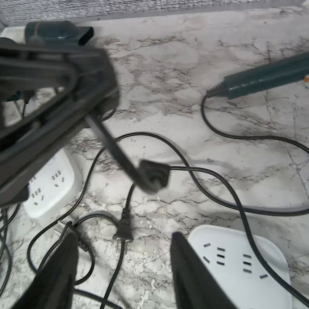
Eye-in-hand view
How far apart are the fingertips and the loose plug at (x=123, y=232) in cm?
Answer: 20.1 cm
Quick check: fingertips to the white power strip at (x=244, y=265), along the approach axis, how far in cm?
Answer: 7.1 cm
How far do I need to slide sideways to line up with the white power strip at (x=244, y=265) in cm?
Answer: right 12.6 cm
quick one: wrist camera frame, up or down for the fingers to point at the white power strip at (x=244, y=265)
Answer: down
